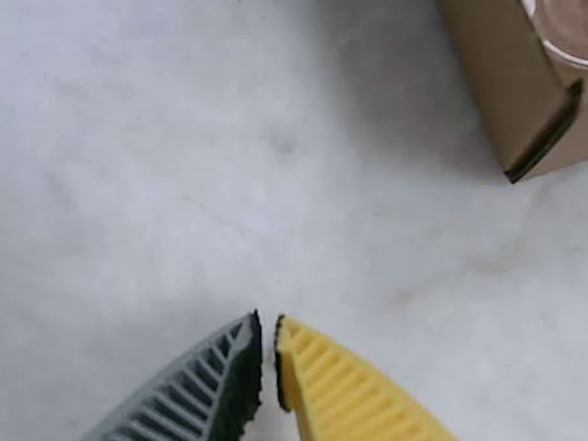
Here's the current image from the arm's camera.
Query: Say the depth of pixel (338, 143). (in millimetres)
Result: 170 mm.
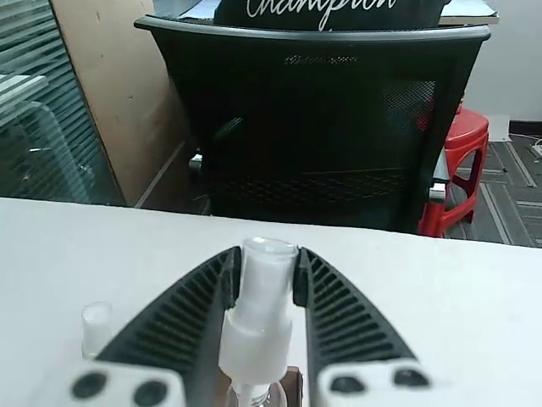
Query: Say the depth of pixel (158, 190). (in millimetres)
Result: 1423 mm.
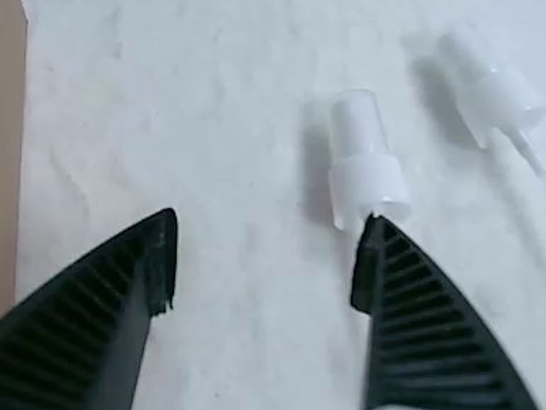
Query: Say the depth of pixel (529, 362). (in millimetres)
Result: 192 mm.
